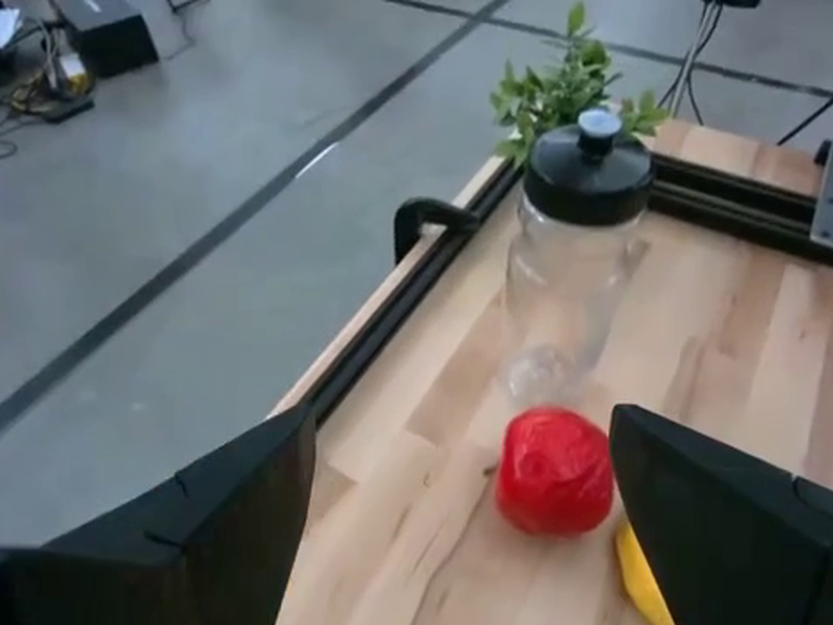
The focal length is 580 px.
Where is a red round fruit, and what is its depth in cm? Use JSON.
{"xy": [554, 479], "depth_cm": 33.2}
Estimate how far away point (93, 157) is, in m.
2.25
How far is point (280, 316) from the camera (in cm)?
166.9
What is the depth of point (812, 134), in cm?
211.9
